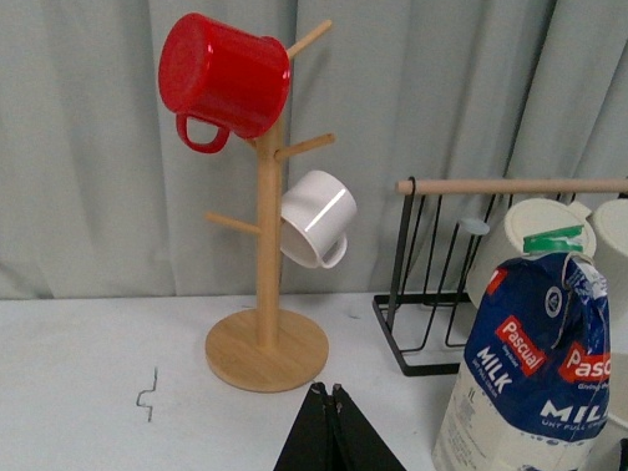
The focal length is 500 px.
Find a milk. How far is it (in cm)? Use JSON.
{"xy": [527, 401], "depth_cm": 28.2}
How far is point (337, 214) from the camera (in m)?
0.459
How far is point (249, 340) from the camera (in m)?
0.512
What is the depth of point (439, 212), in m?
0.514
